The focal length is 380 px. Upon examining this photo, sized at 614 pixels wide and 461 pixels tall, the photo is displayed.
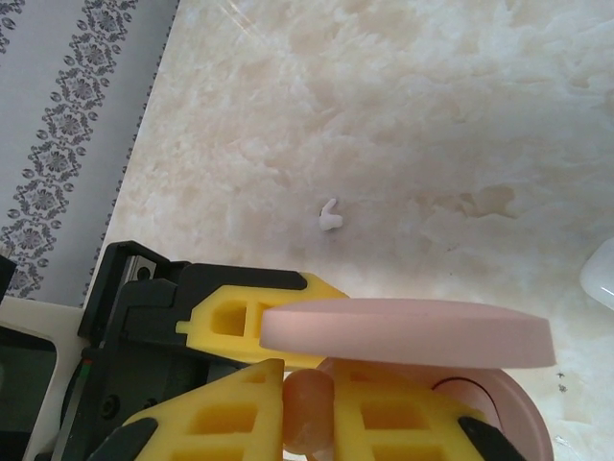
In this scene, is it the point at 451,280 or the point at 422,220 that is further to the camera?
the point at 422,220

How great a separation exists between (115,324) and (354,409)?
8.1 centimetres

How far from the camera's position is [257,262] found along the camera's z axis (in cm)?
40.1

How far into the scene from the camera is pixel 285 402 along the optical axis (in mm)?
82

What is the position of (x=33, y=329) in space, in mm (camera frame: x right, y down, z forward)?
(-80, 28, 109)

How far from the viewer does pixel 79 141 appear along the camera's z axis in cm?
58.5

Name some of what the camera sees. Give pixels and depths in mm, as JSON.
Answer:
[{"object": "pale pink earbud", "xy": [308, 415], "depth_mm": 80}, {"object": "lid", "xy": [409, 332], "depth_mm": 62}, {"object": "whitish earbud", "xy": [330, 215], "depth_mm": 357}]

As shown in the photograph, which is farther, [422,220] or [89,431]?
[422,220]

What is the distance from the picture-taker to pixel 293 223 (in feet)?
1.277

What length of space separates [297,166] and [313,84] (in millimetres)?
98

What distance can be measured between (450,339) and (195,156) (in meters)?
0.489

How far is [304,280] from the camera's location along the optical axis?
0.114m

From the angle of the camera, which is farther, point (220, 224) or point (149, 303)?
point (220, 224)

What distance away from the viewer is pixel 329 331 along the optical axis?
6.7 cm

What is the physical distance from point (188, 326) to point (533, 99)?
0.315m

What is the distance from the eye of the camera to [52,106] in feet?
1.801

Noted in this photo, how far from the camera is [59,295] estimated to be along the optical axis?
1.916 feet

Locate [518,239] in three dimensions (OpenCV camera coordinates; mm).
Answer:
(157, 4, 278)
